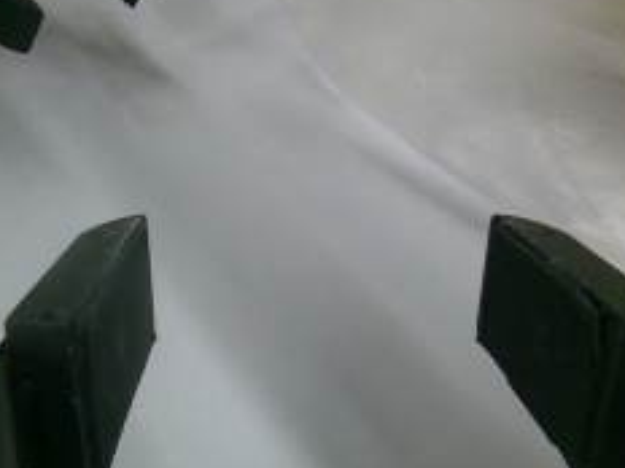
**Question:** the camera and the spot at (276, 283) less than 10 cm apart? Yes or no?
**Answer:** No.

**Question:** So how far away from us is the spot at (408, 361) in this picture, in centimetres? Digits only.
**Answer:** 16.8

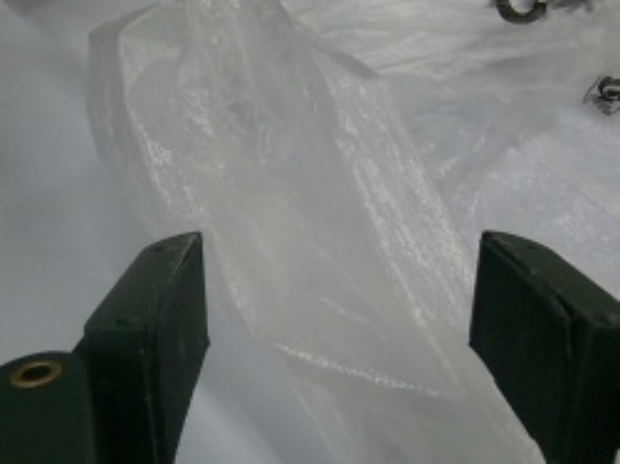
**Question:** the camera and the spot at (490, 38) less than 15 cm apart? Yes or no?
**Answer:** No.

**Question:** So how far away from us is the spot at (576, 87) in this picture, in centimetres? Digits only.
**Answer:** 21.8

